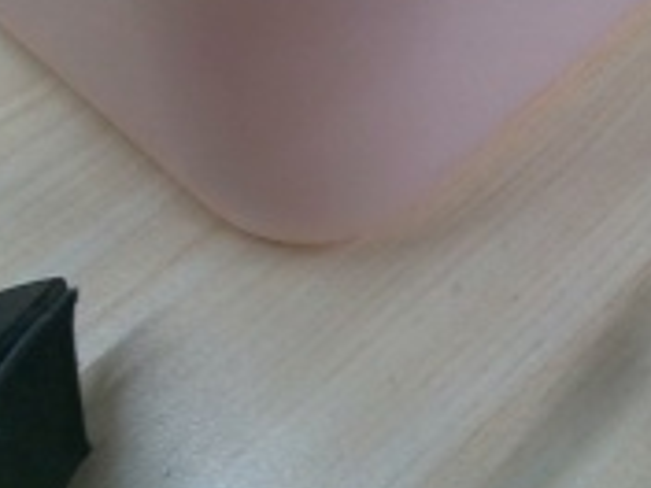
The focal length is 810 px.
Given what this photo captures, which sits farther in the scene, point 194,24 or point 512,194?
point 512,194

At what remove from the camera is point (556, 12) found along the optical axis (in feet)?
0.320

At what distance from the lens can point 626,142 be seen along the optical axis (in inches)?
4.90

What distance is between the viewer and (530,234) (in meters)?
0.116

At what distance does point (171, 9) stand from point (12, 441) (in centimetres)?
4.2

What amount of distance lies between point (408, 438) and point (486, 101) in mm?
45

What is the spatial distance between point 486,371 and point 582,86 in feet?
0.173

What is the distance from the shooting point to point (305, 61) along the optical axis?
77 millimetres

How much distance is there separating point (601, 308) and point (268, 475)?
50mm

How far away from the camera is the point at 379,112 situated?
87 mm

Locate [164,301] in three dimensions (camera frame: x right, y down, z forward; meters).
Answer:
(-0.022, 0.008, 0.110)

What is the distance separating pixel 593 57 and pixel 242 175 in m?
0.069

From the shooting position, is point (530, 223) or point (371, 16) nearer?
point (371, 16)

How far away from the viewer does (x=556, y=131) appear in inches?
4.93

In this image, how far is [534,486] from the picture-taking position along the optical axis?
0.098 metres

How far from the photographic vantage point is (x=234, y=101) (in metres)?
0.084

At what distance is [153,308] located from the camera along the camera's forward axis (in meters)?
0.110

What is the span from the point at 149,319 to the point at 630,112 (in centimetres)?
8.1

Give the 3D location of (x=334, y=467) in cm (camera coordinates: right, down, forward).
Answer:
(0.1, 2.8, 9.9)

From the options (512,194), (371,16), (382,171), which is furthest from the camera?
(512,194)

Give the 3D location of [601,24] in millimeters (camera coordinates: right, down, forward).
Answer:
(43, -34, 126)

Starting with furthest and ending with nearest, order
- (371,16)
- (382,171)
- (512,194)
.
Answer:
(512,194)
(382,171)
(371,16)
